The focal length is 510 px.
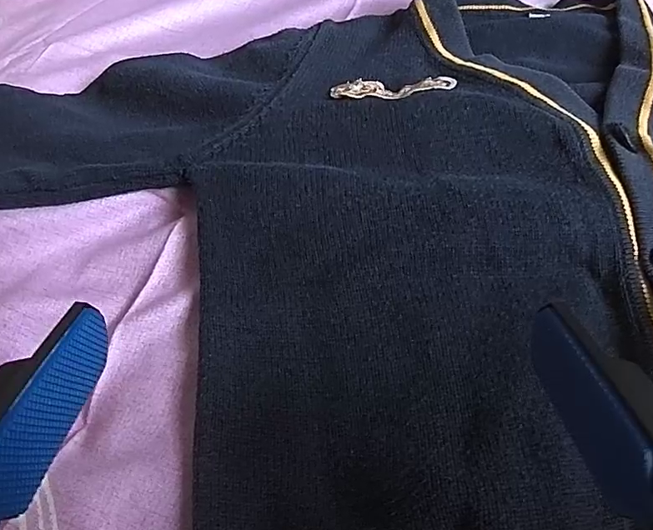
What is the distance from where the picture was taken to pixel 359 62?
25.6 cm

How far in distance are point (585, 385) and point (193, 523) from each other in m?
0.109

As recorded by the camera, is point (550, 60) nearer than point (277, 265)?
No

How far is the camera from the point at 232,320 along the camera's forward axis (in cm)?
16.9

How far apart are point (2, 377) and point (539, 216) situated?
6.64 inches

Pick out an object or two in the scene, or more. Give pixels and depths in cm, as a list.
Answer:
- flat cardigan (406, 287): 16.6 cm

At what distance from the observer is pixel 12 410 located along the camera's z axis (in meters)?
0.075

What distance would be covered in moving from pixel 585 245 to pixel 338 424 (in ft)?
0.340

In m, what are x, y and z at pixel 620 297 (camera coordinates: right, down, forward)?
(0.102, 0.016, 0.160)

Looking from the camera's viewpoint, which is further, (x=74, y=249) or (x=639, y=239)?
(x=74, y=249)

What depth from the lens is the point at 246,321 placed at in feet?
0.552

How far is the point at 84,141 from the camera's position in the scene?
0.764ft

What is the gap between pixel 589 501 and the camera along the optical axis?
114 mm

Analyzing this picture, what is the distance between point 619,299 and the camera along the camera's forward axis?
0.523 feet

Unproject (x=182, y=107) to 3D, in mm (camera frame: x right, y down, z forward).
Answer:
(-75, -80, 249)

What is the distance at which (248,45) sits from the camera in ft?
0.944

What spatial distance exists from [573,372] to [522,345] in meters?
0.057

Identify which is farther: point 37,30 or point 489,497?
point 37,30
